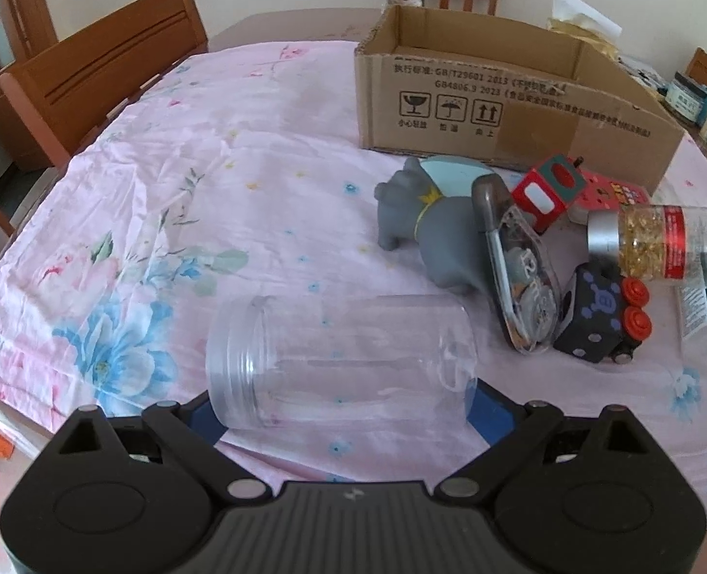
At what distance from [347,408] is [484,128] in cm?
20.2

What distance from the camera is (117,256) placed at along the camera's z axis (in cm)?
19.9

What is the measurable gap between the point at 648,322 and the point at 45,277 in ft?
1.24

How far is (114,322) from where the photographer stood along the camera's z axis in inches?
6.74

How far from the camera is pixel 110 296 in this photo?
0.18 meters

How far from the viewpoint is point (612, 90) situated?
0.27 metres

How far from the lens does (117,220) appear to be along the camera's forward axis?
0.715 feet

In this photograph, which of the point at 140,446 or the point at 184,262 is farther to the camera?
the point at 184,262

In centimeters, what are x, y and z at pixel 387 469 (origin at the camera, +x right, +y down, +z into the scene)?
(1.4, 7.3, 13.3)

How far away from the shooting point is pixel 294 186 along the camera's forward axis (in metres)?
0.23

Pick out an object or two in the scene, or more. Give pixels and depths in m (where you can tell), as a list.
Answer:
- open cardboard box (512, 86): 0.187 m
- clear tape case (518, 271)
- pink floral cloth (187, 188): 0.230 m
- clear empty plastic jar (340, 361)
- red toy block (549, 191): 0.161 m
- grey toy dog (425, 223): 0.166 m

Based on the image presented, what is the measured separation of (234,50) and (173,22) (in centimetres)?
19.6

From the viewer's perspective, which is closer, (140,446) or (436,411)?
(140,446)

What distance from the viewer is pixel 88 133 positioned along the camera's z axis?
1.198 ft

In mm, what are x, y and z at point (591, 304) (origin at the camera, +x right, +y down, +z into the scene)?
(113, 8, 145)

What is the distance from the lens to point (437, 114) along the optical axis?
0.22 meters

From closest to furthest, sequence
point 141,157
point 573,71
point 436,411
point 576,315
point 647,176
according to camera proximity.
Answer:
point 436,411
point 576,315
point 647,176
point 141,157
point 573,71

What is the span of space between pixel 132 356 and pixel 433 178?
0.20 metres
